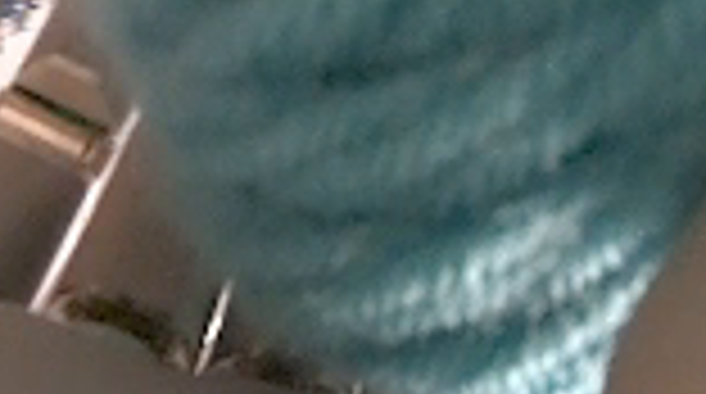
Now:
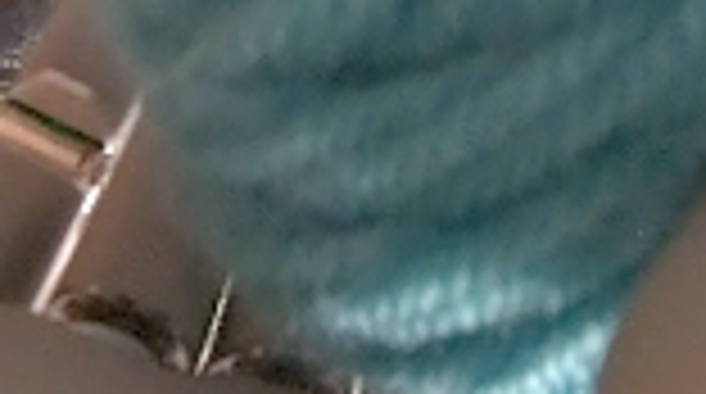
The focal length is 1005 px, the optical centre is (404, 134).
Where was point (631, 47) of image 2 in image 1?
moved
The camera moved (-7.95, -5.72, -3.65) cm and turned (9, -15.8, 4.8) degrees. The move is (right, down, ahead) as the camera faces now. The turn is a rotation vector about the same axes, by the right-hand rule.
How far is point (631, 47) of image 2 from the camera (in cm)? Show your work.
In image 1: it moved, so can't triangulate
Depth by eye ~ 6.6 cm
